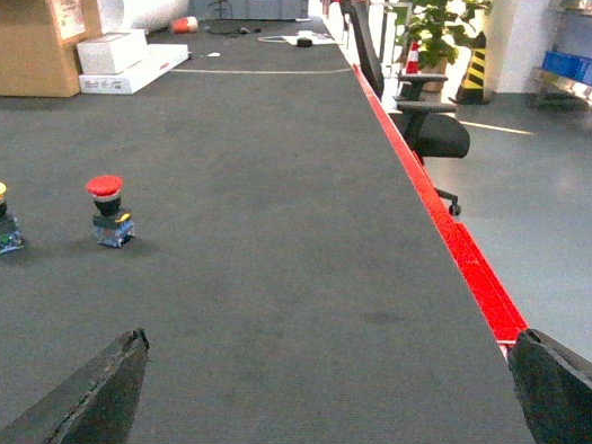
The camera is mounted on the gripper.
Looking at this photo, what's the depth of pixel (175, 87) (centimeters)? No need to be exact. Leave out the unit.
126
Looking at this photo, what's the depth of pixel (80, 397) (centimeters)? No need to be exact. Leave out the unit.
7
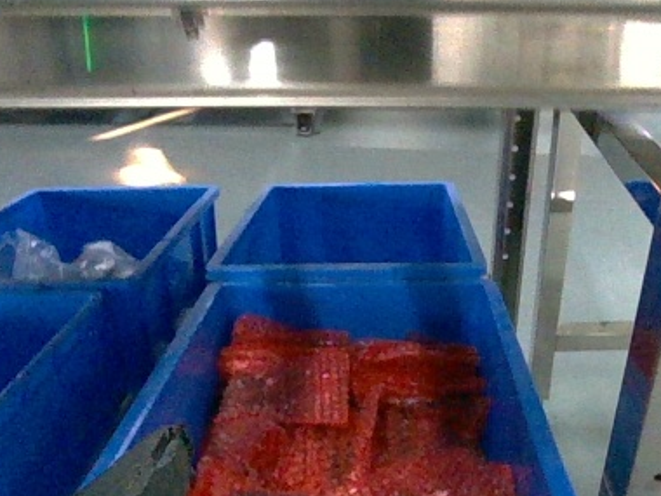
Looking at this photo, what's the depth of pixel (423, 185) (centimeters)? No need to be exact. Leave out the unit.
129
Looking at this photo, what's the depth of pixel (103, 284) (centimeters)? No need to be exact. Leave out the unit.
89
